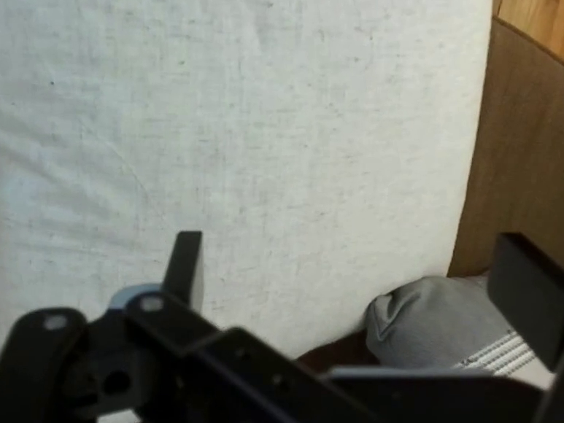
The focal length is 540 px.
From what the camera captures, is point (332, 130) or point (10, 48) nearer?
point (10, 48)

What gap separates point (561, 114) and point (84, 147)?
630mm

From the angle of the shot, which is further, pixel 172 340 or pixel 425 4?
pixel 425 4

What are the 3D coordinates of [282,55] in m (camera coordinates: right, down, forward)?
(0.000, -0.088, 0.299)

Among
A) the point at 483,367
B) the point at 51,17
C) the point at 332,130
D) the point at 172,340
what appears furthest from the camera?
the point at 483,367

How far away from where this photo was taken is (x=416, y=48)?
0.35 metres

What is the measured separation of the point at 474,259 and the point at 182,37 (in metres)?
0.52

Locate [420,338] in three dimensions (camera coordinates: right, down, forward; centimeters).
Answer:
(11.1, 10.2, 44.6)

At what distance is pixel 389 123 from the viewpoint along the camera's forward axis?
352mm

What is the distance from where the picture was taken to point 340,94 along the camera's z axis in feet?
1.06

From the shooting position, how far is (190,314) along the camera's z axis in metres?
0.11

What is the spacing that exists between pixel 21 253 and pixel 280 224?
154 mm

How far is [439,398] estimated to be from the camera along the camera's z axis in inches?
3.66

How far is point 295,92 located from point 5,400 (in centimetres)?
24.9

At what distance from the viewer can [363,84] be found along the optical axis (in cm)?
32.9

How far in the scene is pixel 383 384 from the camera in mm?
96

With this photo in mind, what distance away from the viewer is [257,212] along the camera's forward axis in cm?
31.6

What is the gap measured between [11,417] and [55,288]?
241 mm

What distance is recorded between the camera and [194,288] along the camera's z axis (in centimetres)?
12.9

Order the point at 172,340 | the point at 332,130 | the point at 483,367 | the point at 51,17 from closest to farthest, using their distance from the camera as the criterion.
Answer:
the point at 172,340
the point at 51,17
the point at 332,130
the point at 483,367

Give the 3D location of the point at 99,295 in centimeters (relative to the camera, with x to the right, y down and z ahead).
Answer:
(-10.6, 4.9, 30.7)

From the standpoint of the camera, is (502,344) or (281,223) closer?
(281,223)

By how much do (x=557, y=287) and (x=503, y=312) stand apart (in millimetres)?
29
